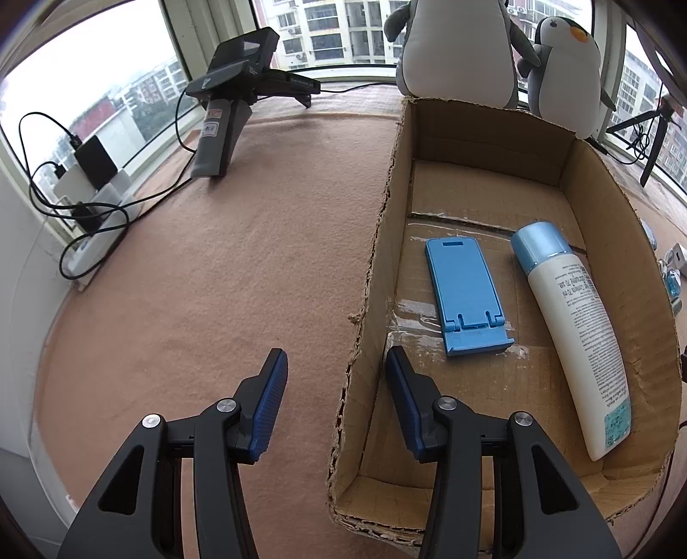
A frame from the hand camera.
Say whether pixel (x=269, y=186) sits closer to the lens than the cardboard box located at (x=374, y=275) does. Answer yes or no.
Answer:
No.
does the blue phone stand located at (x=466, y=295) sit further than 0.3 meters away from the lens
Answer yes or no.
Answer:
No.
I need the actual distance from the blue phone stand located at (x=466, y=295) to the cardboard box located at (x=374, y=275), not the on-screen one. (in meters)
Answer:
0.072 meters.
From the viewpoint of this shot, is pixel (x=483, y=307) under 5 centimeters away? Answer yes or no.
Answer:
No.
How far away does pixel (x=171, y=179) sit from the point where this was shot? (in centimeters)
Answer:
27.5 centimeters.
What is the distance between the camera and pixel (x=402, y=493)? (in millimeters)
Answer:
86 millimeters.
